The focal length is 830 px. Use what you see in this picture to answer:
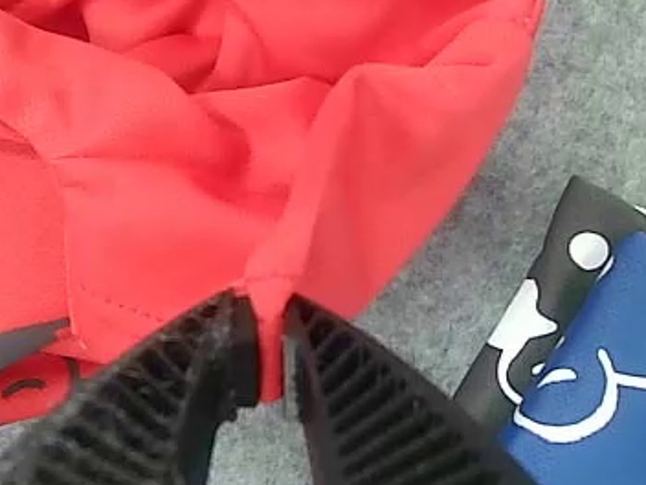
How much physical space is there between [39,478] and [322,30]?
0.456 ft

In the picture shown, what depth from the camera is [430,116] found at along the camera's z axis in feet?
0.57

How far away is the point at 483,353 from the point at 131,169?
113mm

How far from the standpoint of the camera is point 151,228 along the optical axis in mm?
189

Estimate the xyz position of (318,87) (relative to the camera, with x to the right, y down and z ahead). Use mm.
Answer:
(-1, -39, 209)

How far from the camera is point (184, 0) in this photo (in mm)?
205

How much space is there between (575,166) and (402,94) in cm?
9.0

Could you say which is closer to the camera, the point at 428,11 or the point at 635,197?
the point at 428,11

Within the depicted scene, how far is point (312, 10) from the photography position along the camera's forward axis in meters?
0.20

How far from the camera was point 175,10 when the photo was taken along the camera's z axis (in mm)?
205

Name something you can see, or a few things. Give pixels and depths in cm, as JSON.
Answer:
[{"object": "red shirt", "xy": [103, 52], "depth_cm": 19.7}]

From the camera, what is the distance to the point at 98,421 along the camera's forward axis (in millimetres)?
102

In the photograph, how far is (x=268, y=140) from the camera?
20.6 centimetres

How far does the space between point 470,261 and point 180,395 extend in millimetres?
143

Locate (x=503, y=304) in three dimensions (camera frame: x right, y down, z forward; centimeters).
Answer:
(5.2, 1.8, 24.3)

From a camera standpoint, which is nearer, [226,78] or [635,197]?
[226,78]

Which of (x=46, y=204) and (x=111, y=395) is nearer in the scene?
(x=111, y=395)

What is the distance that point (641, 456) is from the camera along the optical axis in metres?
0.20
